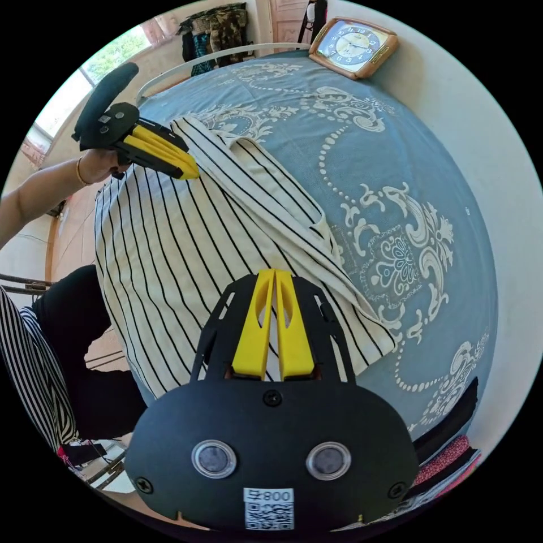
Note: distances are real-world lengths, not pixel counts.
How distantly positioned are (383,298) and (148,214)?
403mm

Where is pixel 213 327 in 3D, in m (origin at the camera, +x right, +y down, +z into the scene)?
(-0.030, 0.026, 0.074)

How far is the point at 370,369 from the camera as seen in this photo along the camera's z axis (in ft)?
0.62

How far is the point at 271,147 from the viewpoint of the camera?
227 millimetres

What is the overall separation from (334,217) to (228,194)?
0.16 meters

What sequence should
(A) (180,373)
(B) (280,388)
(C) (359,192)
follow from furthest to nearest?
(C) (359,192) → (A) (180,373) → (B) (280,388)

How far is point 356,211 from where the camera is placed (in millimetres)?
211

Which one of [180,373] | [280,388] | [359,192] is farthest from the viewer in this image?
[359,192]

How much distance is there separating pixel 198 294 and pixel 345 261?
0.20 m

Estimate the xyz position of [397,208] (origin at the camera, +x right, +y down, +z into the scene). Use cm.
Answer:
(21.6, -11.5, 20.8)

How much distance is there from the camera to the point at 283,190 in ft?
0.67

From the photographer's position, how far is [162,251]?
194mm

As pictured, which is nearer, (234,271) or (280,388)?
(280,388)

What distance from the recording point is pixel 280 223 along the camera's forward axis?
0.636ft

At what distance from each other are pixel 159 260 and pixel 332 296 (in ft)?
0.82

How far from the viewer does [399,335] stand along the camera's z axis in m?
0.19

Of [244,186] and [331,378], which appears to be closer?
[331,378]

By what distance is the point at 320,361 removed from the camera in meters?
0.06

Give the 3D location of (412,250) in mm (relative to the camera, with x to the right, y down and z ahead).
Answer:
(233, -40, 201)

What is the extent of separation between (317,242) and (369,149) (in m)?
0.25

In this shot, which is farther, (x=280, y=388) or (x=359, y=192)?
(x=359, y=192)

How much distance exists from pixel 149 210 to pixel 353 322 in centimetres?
36.4

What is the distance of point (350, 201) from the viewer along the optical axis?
8.39 inches
